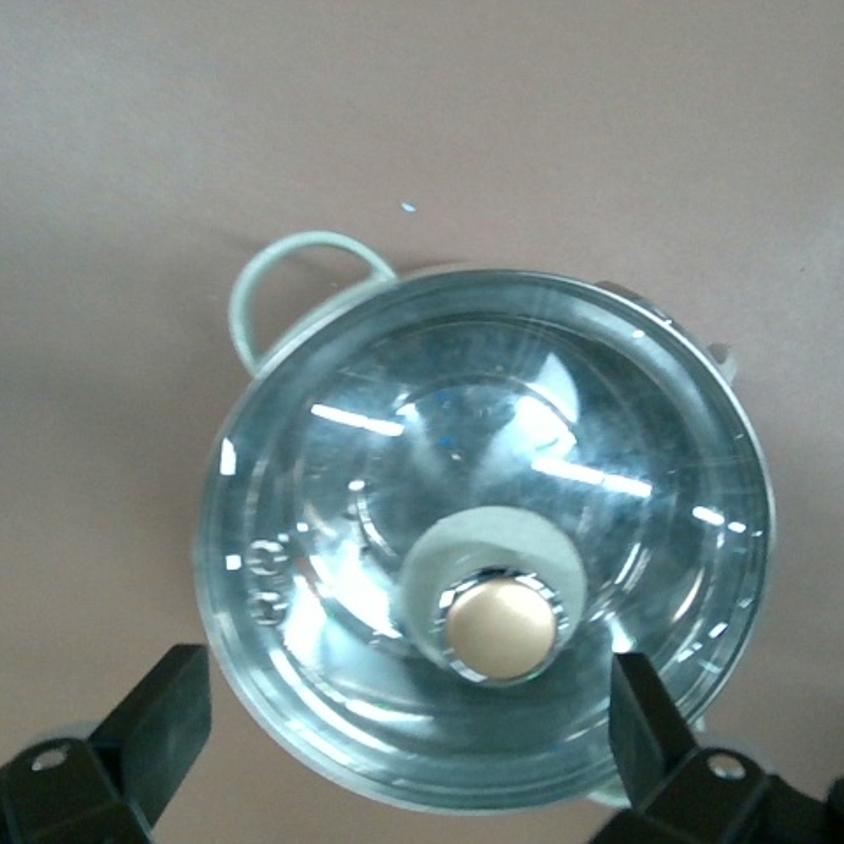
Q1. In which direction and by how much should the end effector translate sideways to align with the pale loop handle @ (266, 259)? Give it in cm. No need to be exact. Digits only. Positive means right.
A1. -6

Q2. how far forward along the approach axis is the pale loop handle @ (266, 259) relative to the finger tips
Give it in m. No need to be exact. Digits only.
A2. 0.11

